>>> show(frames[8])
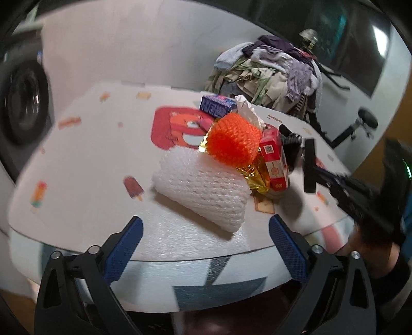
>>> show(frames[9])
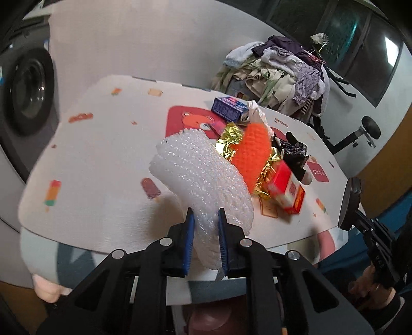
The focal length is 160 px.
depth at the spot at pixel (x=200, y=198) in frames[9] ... 4.6 inches
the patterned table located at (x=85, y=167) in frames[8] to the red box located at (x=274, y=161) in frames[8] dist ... 11.3 inches
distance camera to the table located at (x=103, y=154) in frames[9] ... 8.9 inches
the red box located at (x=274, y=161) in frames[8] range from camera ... 8.4 inches
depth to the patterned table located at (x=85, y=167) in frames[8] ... 7.7 inches
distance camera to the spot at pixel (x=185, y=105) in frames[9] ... 15.8 inches
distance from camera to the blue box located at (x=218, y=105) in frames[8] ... 14.6 inches
